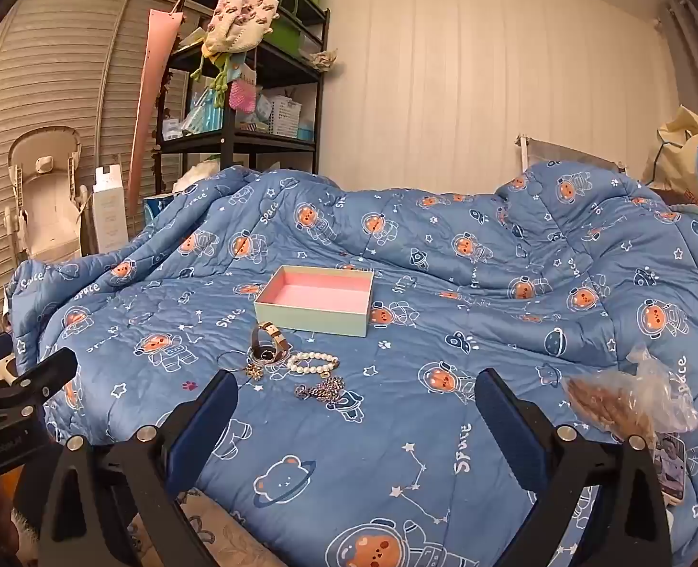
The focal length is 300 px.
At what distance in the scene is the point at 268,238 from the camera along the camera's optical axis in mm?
764

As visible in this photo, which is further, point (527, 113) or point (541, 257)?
point (527, 113)

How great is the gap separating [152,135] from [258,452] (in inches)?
57.21

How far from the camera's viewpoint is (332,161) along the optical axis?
5.396 feet

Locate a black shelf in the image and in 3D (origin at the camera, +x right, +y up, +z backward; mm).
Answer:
[228,135], at (-449, 550, -930)

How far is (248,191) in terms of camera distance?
75.2 centimetres

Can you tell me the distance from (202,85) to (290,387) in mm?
2466

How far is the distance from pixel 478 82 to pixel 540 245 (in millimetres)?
1081

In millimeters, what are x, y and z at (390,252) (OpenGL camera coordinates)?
(111, 83, -778)

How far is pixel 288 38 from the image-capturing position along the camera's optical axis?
1.061 m

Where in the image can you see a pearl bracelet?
(313, 362)

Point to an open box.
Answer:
(318, 307)

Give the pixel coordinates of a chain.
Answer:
(324, 389)

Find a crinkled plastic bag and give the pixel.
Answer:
(642, 398)

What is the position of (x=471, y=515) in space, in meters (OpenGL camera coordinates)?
(0.113, -0.216, -0.193)

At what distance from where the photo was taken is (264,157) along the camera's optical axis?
175.2 cm

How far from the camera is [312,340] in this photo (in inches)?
19.01

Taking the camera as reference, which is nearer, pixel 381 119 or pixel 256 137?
pixel 256 137

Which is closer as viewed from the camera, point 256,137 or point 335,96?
point 256,137

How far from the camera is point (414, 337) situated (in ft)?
1.627

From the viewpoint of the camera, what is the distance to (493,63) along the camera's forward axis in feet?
3.639

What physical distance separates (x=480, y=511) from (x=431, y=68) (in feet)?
5.816

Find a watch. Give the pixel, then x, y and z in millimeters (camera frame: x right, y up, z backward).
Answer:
(268, 346), at (-129, -100, -451)
